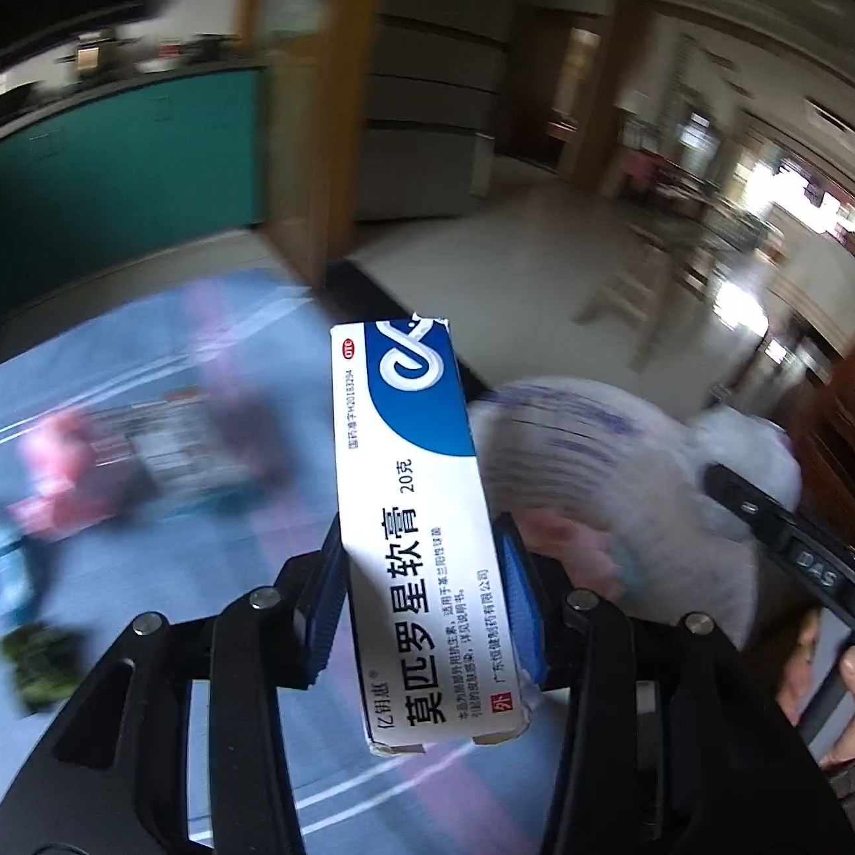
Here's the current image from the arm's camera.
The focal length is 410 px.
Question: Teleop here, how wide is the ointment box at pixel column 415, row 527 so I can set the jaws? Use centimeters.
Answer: around 3.9 cm

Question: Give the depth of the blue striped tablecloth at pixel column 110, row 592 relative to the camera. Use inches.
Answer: around 6.1 in

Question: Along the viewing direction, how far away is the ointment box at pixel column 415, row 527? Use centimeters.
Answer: around 10.4 cm

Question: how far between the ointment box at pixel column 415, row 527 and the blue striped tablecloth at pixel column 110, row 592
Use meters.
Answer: around 0.186 m

